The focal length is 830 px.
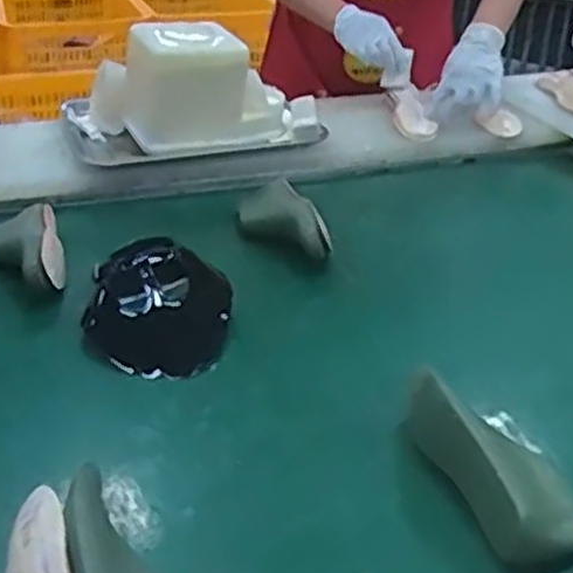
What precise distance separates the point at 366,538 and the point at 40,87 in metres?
1.39

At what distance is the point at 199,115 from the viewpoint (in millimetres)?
1240

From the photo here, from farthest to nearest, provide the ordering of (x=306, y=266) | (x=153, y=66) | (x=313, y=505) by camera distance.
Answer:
(x=153, y=66), (x=306, y=266), (x=313, y=505)

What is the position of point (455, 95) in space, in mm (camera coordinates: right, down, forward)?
(265, -301, 1310)

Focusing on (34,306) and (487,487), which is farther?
(34,306)

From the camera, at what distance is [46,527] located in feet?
1.99

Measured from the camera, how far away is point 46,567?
57.0cm

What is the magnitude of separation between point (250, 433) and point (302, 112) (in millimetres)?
666

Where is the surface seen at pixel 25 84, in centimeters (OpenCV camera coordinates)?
(-56.5, -43.5, 172.9)

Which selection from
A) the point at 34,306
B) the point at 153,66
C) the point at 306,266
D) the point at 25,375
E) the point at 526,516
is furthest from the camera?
the point at 153,66

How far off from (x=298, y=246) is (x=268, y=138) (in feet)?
0.92

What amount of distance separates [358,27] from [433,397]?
0.85 meters

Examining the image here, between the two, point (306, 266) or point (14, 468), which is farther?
point (306, 266)

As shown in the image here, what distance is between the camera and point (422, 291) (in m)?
1.03

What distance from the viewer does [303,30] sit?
5.241 ft

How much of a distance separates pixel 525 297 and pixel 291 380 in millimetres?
362

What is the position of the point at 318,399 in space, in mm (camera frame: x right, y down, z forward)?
(29, 106, 808)

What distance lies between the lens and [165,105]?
4.045 feet

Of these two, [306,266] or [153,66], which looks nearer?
[306,266]

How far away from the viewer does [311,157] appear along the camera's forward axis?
127.4cm

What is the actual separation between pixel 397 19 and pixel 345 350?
32.57 inches

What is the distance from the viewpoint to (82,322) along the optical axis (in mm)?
901

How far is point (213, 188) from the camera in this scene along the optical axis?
124.1cm
